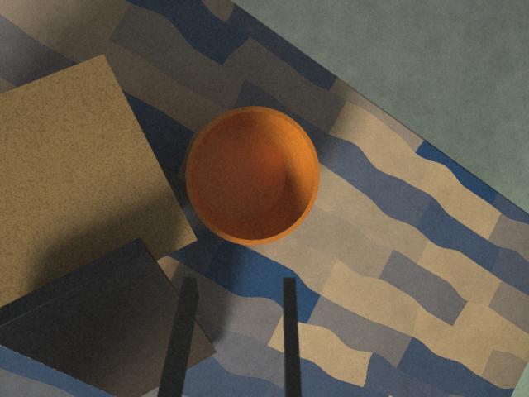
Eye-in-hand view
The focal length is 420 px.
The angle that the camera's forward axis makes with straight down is 17°.
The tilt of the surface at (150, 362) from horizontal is 45°.
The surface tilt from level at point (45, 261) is 0°.
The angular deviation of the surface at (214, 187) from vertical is 90°.
